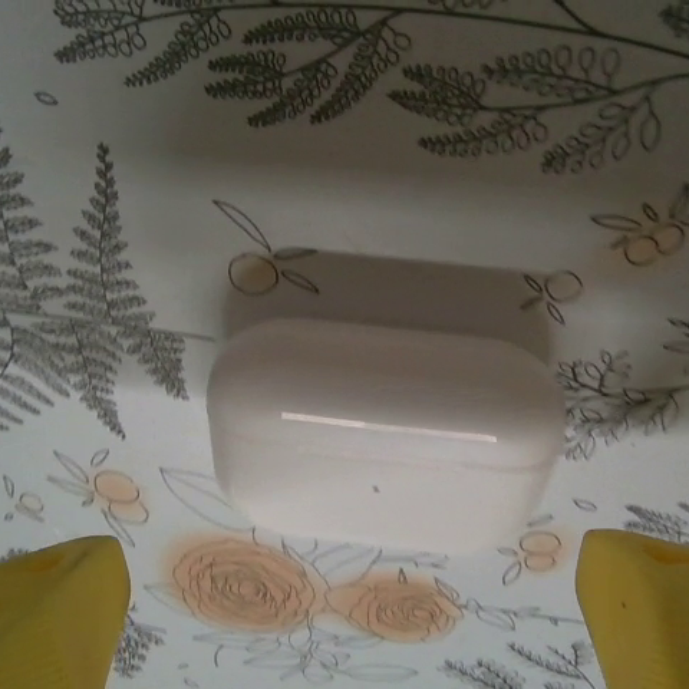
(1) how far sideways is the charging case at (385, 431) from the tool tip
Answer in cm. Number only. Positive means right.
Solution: 0.5
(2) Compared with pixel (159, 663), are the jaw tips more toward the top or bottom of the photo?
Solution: top
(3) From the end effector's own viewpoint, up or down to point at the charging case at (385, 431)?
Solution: up
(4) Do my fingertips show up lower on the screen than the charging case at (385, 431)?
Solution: yes
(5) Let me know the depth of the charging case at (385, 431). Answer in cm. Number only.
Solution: 8.4
